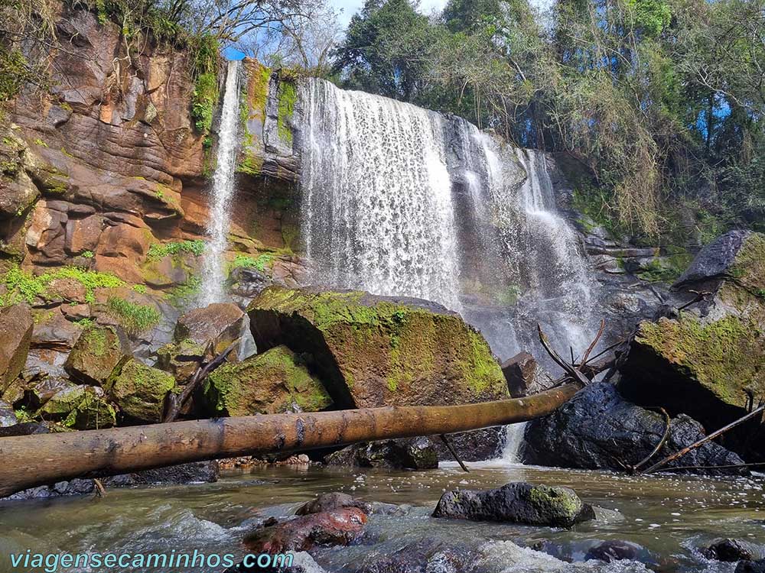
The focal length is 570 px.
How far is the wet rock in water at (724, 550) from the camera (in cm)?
285.0
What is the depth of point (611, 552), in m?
2.93
